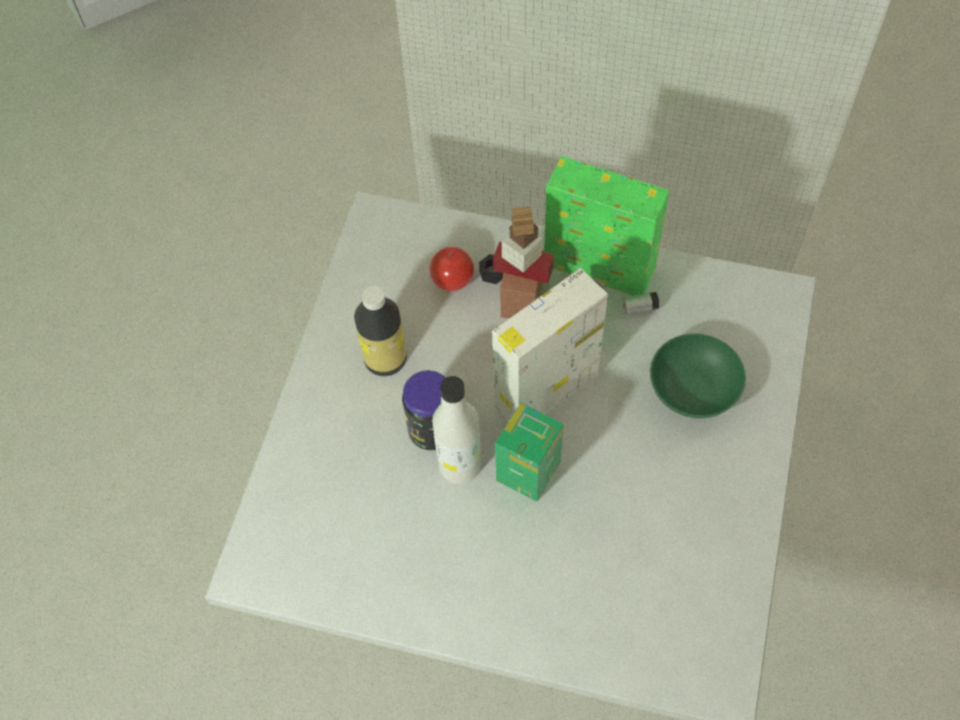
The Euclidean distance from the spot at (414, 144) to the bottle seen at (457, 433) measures 2.9 feet.
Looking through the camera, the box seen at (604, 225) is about 5.5 feet away.
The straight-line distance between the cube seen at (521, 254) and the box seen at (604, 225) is 0.4 feet.
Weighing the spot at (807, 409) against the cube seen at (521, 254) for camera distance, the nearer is the cube seen at (521, 254).
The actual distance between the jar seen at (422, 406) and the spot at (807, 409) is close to 4.1 feet.
